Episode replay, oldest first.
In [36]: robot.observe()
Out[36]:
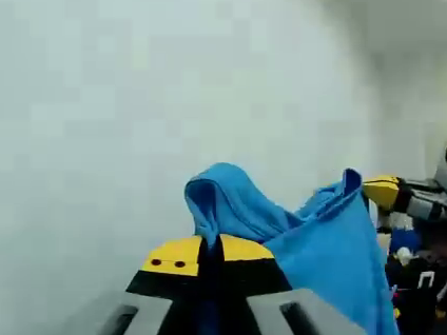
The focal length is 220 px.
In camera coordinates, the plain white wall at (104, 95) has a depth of 27.3 cm.
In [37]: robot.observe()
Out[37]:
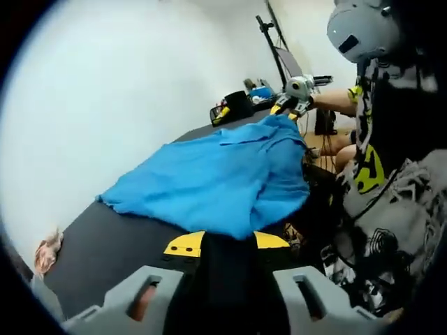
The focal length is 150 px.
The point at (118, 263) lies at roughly 12.2 cm from the camera.
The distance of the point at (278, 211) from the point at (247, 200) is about 3.6 cm.
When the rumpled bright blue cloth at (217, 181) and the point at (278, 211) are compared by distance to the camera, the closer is the point at (278, 211).
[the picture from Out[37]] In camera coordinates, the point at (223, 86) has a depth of 146.1 cm.
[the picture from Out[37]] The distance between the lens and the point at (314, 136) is 205.0 cm.
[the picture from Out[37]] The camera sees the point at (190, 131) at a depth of 100.4 cm.
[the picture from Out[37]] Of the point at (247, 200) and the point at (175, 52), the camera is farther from the point at (175, 52).
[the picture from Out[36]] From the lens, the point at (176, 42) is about 34.7 cm away.
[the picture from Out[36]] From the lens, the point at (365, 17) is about 126.6 cm away.
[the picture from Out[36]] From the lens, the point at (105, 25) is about 25.8 cm away.
